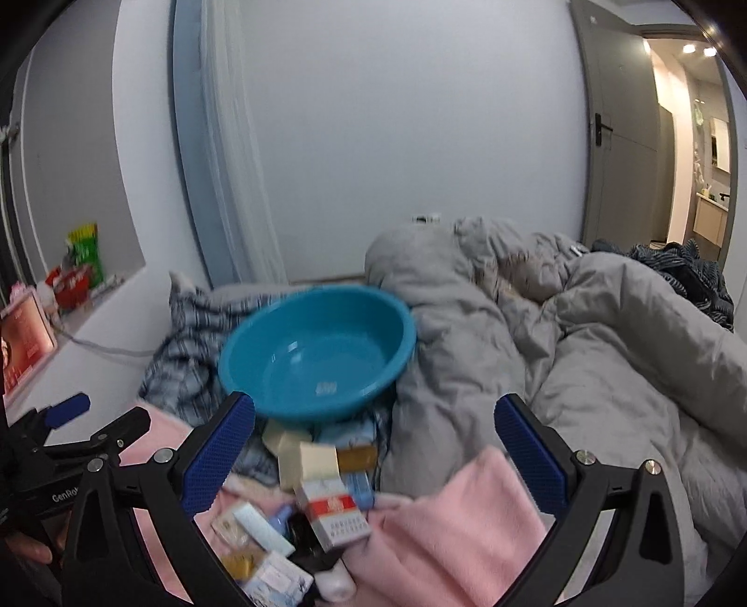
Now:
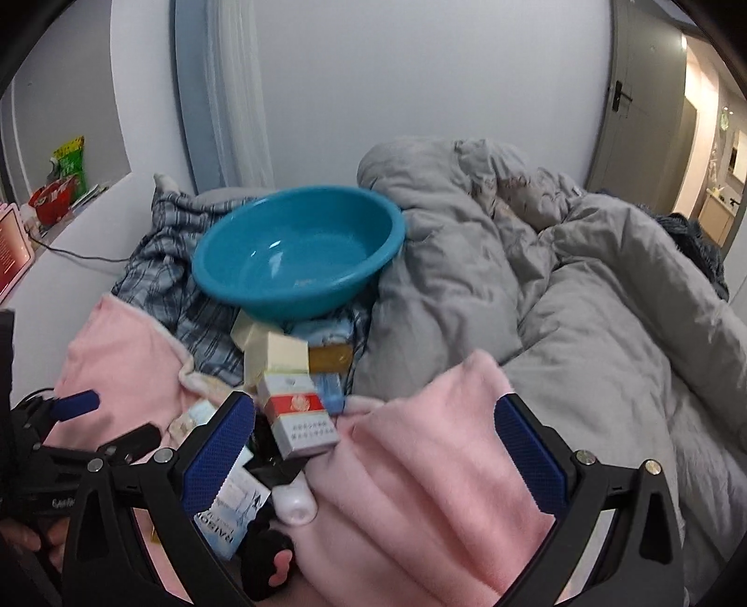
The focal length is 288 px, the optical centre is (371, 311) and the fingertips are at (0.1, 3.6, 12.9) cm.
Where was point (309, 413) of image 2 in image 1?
[344, 512]
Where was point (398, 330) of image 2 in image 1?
[418, 434]
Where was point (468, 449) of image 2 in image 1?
[482, 536]
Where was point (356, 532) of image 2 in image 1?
[391, 605]
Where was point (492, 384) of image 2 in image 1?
[502, 478]
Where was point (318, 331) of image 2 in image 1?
[344, 435]
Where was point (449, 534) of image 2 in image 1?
[468, 603]
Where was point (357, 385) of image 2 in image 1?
[384, 484]
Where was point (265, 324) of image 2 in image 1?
[295, 432]
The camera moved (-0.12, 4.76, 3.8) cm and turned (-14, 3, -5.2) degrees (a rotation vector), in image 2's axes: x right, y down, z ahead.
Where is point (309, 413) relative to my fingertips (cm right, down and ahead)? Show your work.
Match in image 1: (344, 512)
Lens distortion: too large to triangulate
Depth ≈ 25.6 cm
Right of the camera ≈ -5.9 cm
Down from the camera ≈ 9.6 cm
From the fingertips = (right, down, depth) − fingertips = (-5.9, 9.6, 25.6) − (0.1, 3.6, 12.9) = (-6.0, 6.0, 12.7) cm
Between the fingers? no
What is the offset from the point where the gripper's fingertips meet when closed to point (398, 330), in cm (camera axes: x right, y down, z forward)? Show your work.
Match in image 1: (418, 434)
Lens distortion: too large to triangulate
Depth ≈ 30.3 cm
Right of the camera = (x − centre x) × depth ÷ focal length = (398 − 371) × 30.3 ÷ 288 = 2.8 cm
Down from the camera = (y − centre y) × depth ÷ focal length = (330 − 311) × 30.3 ÷ 288 = 2.0 cm
From the fingertips = (right, down, depth) − fingertips = (2.8, 2.0, 30.3) − (0.1, 3.6, 12.9) = (2.7, -1.6, 17.4) cm
Between the fingers? no
